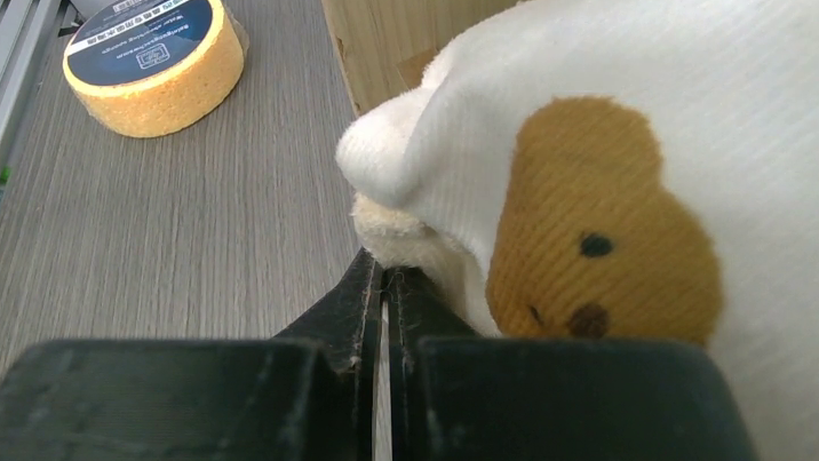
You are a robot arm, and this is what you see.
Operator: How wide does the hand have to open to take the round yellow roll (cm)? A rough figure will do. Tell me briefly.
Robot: The round yellow roll: about 10 cm.
